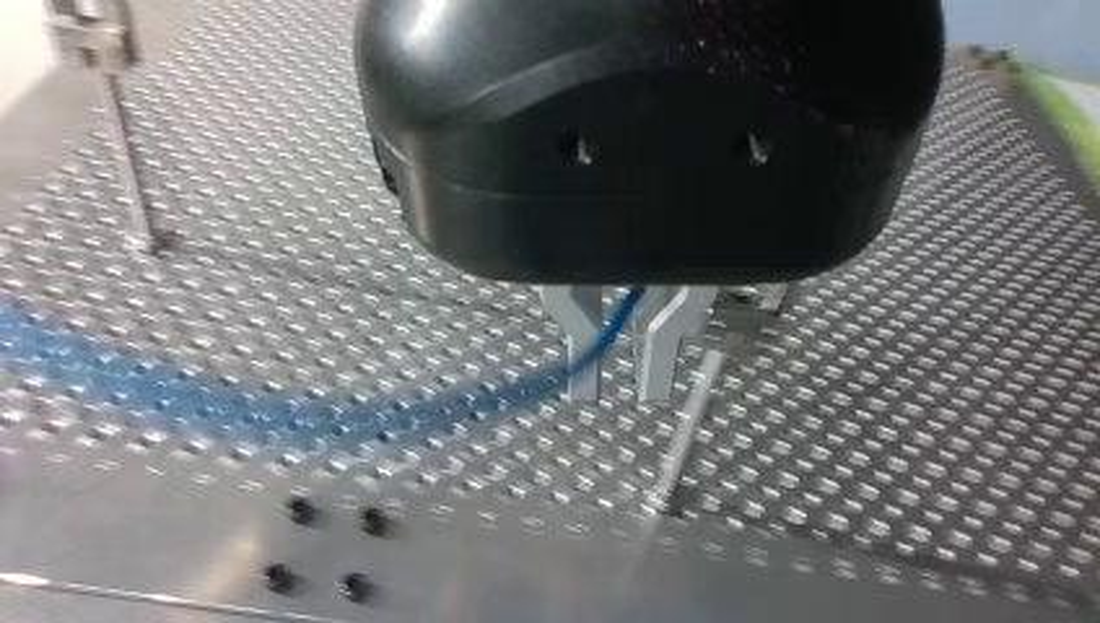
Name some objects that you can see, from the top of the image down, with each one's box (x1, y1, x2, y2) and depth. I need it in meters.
metal rod: [96, 70, 156, 252]; 0.431 m
metal rod: [654, 350, 726, 511]; 0.338 m
black screw: [285, 496, 317, 524]; 0.328 m
black screw: [361, 506, 387, 537]; 0.330 m
black screw: [262, 563, 296, 594]; 0.307 m
black screw: [340, 574, 374, 602]; 0.309 m

